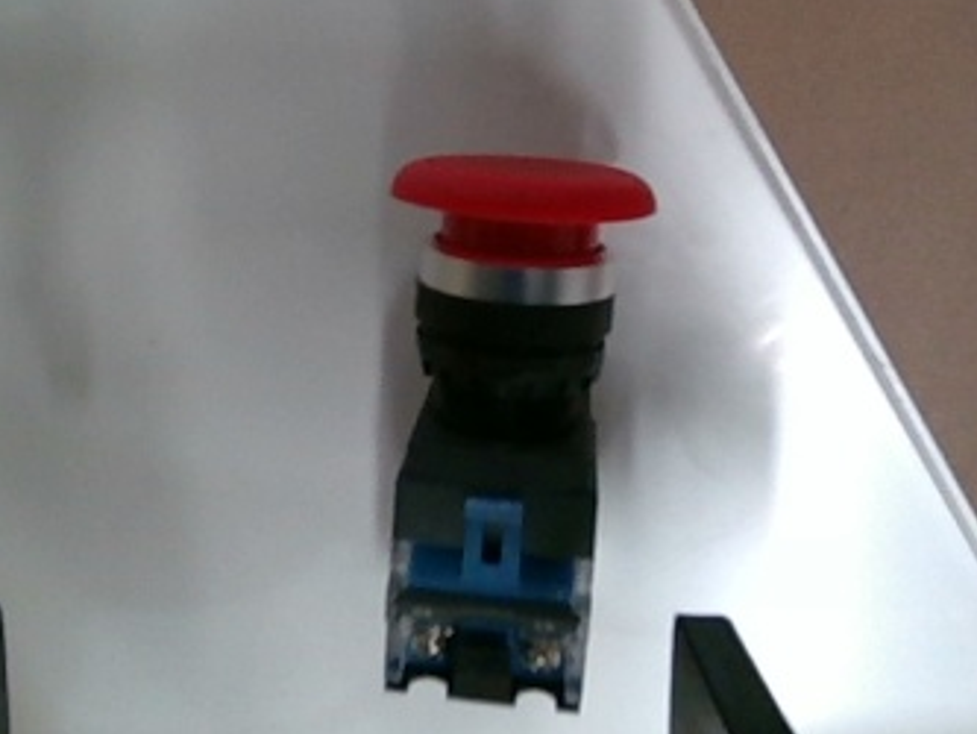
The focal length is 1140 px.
(1) Find: distance between gripper tips and the red-capped button.
1: 1.6 centimeters
2: 13.7 centimeters
3: 3.3 centimeters
4: 6.7 centimeters
Solution: 4
